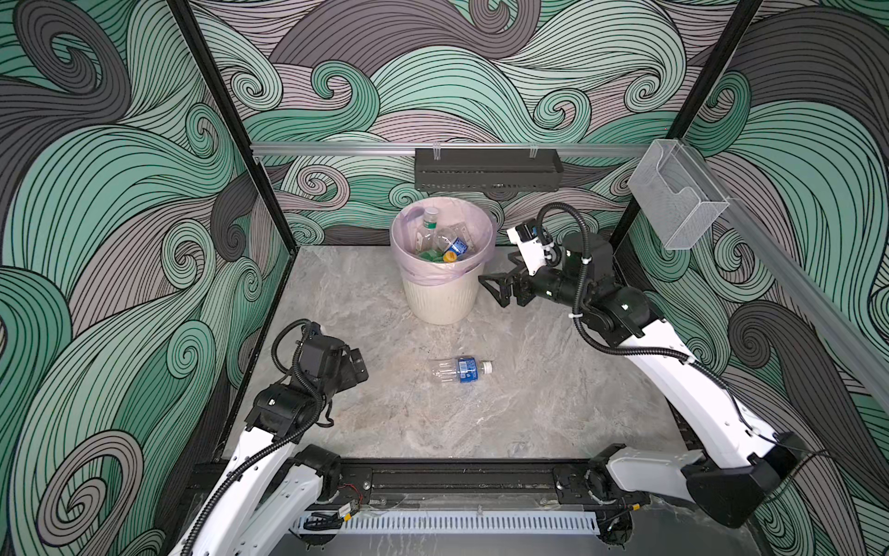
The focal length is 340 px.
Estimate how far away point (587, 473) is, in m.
0.756
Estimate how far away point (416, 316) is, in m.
1.037
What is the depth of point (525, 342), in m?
0.986
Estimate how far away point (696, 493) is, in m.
0.444
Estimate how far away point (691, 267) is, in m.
0.898
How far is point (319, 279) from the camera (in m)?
1.143
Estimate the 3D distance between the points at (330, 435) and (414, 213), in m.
0.612
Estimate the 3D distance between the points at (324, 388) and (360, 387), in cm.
34.7
